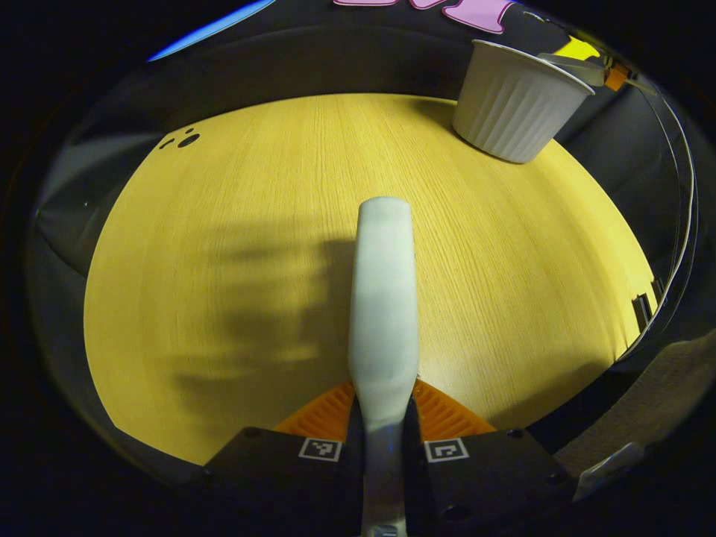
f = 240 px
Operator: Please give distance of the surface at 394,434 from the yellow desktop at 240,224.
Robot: about 251 mm
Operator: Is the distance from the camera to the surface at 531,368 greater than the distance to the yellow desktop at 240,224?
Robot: no
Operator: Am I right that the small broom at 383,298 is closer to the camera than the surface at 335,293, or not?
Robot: yes
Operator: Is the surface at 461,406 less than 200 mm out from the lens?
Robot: yes
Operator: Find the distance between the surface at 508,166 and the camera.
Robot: about 303 mm
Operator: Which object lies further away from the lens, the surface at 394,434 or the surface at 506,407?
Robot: the surface at 506,407
